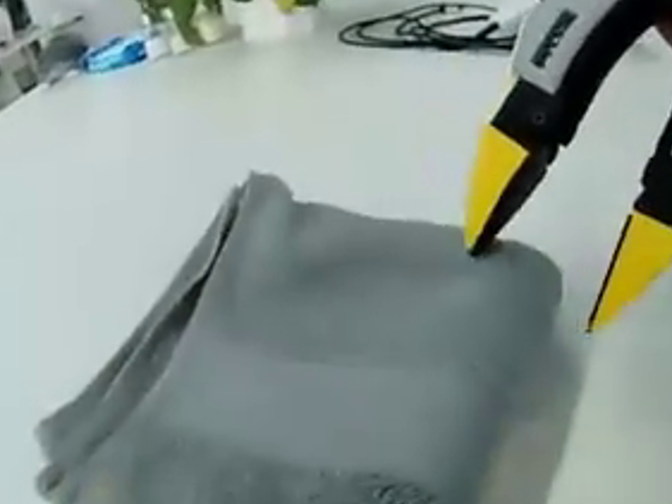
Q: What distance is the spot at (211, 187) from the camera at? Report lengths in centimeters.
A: Somewhere near 39cm.
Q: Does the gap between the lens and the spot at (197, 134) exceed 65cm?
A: No
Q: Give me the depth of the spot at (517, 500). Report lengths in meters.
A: Its depth is about 0.16m.
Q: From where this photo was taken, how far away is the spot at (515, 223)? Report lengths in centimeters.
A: Its depth is about 29cm.
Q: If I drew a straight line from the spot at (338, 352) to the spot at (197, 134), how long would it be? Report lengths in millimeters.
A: Looks like 358mm.
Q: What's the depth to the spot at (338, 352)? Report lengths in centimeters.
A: Its depth is about 18cm.
